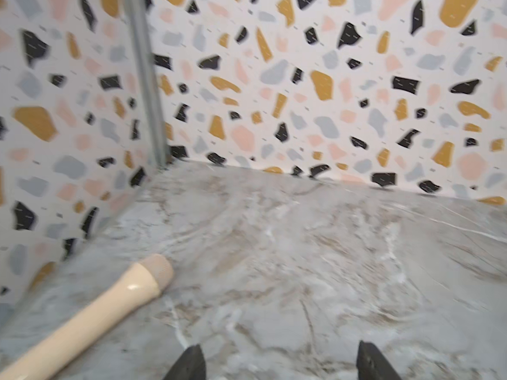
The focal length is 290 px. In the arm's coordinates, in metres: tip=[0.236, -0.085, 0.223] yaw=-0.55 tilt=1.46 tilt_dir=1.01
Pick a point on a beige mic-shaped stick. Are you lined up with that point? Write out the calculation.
Beige mic-shaped stick: pixel (147, 277)
Going straight down, the gripper lands: below the image
Error right in the image ≈ -0.148 m
Error up in the image ≈ 0.187 m
Image right, in the arm's axes = (cos(yaw), sin(yaw)) = (cos(-0.55), sin(-0.55)) = (0.853, -0.523)
Image up, in the arm's axes = (-sin(yaw), cos(yaw)) = (0.523, 0.853)
Move = error right × image right + error up × image up = -0.148 × (0.853, -0.523) + 0.187 × (0.523, 0.853) = (-0.028, 0.237) m
Target = tip + move = (0.236, -0.085) + (-0.028, 0.237) = (0.208, 0.152) m
Length of the move = √((-0.028)² + 0.237²) = 0.239 m
Lined up (within 0.02 m)? 0.239 ≥ 0.02, so no
